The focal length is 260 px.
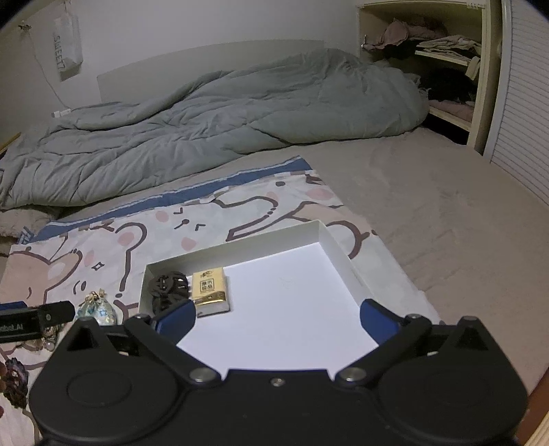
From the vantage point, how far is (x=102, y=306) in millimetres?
346

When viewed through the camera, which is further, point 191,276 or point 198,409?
point 191,276

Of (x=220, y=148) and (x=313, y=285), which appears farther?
(x=220, y=148)

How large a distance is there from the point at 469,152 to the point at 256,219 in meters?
0.84

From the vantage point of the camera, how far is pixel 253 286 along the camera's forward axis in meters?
0.41

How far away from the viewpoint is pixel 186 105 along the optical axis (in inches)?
35.25

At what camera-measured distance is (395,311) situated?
1.078 ft

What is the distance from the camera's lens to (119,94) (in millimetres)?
923

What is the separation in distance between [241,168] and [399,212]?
1.520 ft

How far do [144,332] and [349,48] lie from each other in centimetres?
161.1

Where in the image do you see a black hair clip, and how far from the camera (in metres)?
[168, 290], 0.354 metres

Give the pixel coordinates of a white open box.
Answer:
(286, 291)

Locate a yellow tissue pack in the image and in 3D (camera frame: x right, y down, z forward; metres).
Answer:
[209,290], at (-0.107, 0.080, 0.374)

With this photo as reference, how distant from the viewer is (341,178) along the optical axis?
2.173 feet

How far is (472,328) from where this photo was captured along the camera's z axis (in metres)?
0.07

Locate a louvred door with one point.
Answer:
(525,103)

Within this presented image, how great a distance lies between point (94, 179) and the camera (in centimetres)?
65.4

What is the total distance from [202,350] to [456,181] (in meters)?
0.78

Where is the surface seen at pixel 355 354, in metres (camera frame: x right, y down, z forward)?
(0.100, 0.155, 0.305)

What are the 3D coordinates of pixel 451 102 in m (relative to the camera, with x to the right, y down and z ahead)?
(0.787, -0.622, 0.851)

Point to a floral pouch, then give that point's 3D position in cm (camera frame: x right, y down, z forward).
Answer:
[98,310], at (-30.8, 12.4, 33.9)
